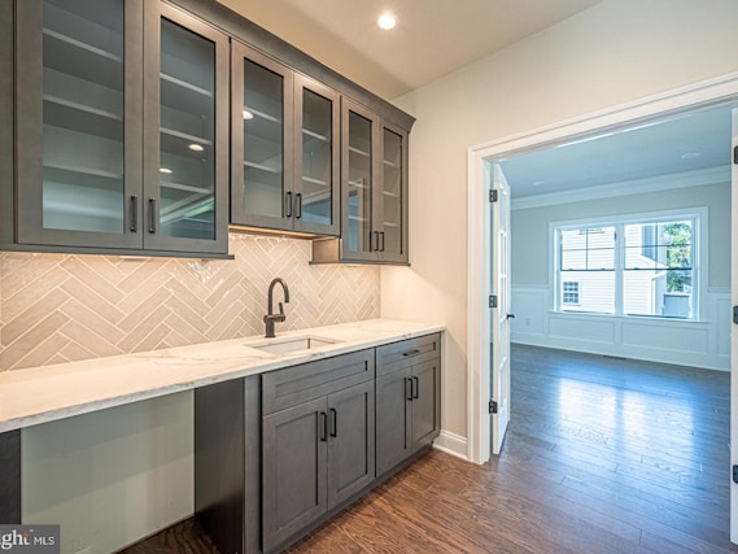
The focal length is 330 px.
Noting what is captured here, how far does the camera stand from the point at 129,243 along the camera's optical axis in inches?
56.4

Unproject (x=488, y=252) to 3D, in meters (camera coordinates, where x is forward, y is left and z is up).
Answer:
(2.42, -0.89, 0.18)

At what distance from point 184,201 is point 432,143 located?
6.13ft

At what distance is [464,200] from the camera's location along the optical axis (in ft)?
8.01

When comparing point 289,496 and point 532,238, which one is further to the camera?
point 532,238

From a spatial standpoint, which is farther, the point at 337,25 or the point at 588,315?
the point at 588,315

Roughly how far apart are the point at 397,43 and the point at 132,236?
1.96 m

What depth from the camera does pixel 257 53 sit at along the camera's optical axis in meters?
1.82

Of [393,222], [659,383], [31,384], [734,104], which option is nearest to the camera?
[31,384]

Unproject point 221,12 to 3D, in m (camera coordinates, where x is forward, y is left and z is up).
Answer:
(1.66, 0.71, 1.29)

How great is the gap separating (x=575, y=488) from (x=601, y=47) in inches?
105

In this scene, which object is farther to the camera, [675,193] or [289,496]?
[675,193]

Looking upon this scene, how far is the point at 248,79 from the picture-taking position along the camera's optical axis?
182cm

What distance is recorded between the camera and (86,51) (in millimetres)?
1377

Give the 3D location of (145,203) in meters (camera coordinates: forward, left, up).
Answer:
(1.47, 0.94, 0.32)

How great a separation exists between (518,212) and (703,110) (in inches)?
210

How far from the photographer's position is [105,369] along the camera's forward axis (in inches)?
57.7

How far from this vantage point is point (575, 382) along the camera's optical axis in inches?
164

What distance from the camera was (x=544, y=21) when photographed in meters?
1.98

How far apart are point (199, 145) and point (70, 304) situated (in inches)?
36.1

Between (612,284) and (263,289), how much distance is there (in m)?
6.03

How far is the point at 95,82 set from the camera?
1387 mm

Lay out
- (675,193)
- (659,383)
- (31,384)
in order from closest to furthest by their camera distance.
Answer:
(31,384) → (659,383) → (675,193)
